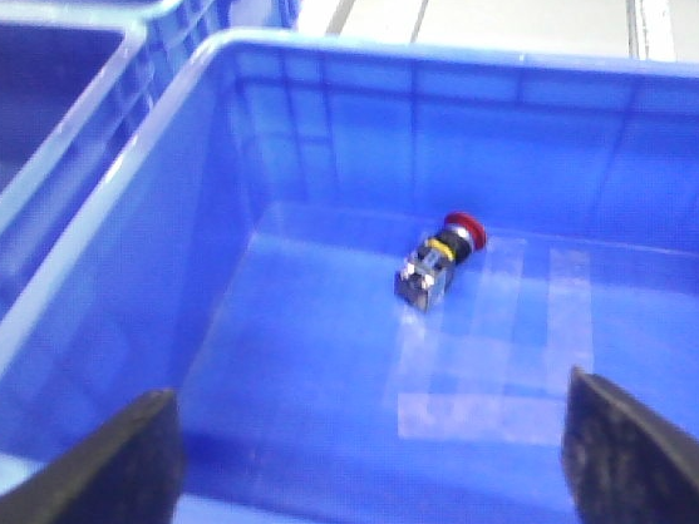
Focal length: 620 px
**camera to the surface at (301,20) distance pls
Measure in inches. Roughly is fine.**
28 in

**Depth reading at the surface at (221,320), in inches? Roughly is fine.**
18 in

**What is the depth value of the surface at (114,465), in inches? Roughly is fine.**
4 in

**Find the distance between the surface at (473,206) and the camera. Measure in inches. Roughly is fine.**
19 in

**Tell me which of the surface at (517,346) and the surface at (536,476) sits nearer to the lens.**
the surface at (536,476)

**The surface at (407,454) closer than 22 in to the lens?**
yes

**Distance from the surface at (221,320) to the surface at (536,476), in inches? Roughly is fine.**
10 in

